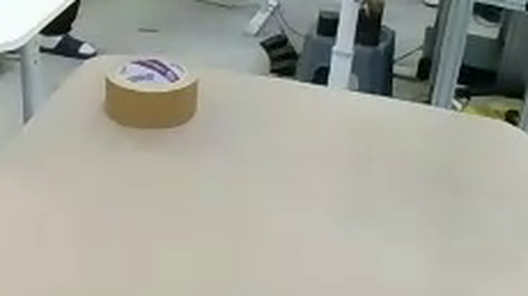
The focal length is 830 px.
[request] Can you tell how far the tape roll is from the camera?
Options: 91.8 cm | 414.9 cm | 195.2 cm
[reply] 91.8 cm
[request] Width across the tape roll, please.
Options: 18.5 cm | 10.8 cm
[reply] 10.8 cm
